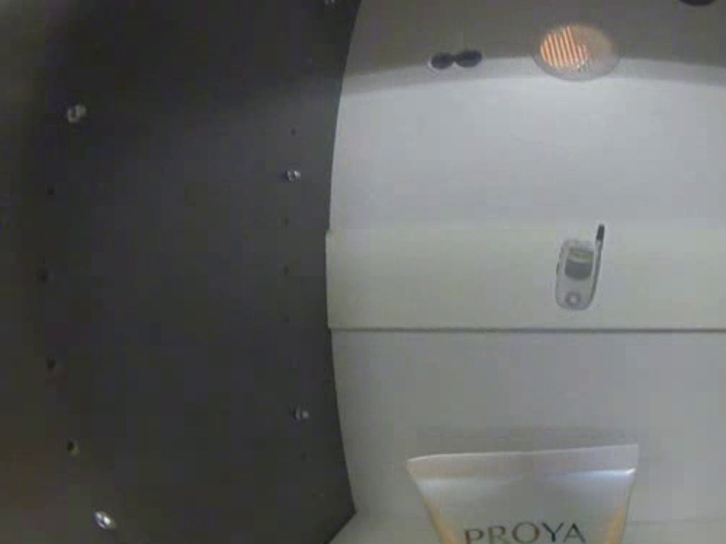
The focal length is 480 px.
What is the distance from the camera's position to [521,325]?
0.877 ft

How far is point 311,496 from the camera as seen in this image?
0.271 metres

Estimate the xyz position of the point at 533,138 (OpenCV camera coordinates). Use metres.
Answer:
(0.099, -0.100, 0.277)

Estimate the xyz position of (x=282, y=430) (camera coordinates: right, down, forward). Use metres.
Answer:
(-0.051, 0.099, 0.259)

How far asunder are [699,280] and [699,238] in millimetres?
30

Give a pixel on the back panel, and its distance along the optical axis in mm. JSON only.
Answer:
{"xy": [584, 390], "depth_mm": 250}

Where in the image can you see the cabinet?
(83, 390)

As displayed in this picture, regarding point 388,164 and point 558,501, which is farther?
point 388,164

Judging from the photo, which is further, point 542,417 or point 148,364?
point 542,417

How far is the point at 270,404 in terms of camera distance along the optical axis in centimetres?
25.3

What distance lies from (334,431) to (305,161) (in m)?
0.204

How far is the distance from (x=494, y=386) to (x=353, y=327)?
10.1cm

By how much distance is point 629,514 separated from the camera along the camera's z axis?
0.771 ft

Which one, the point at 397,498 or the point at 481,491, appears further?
the point at 397,498

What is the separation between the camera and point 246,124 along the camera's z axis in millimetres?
243

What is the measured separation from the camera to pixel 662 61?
0.816ft

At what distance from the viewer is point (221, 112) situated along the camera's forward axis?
0.734ft

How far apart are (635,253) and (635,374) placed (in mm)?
85

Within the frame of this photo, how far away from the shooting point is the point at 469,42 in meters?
0.305
